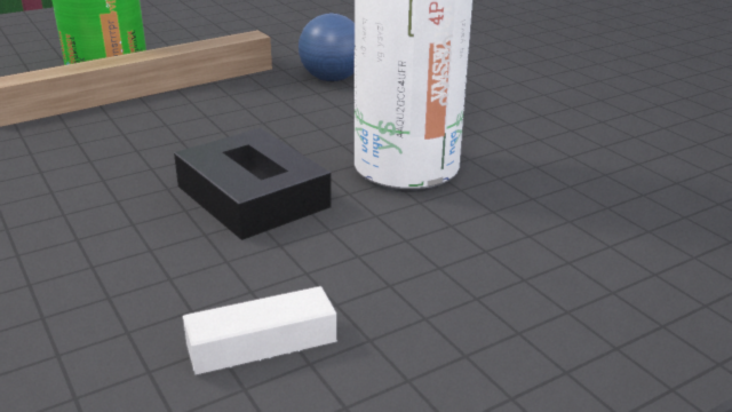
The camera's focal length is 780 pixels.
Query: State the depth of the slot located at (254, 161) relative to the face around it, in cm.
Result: 1.0 centimeters
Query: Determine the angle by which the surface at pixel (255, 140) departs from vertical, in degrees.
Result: 89 degrees
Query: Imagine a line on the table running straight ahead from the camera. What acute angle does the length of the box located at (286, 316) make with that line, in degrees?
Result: 69 degrees
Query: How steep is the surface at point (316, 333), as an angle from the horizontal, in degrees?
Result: 90 degrees
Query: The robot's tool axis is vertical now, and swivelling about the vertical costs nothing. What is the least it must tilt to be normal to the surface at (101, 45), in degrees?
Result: 90 degrees
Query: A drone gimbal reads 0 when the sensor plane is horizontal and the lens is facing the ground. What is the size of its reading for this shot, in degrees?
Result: 60 degrees
